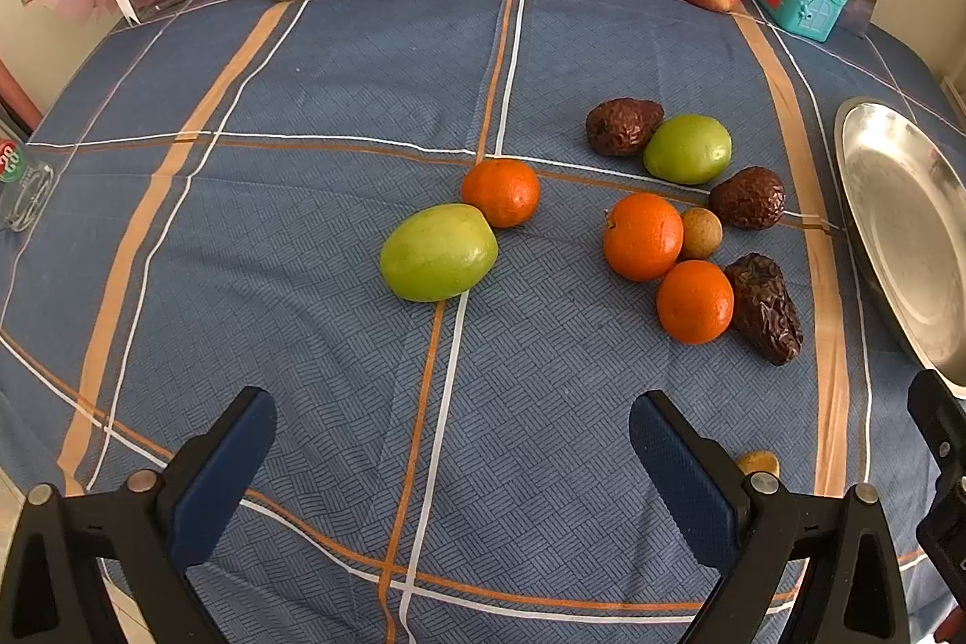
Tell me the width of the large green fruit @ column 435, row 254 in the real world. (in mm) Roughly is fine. 47 mm
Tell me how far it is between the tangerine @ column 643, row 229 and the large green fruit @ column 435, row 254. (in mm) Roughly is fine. 86 mm
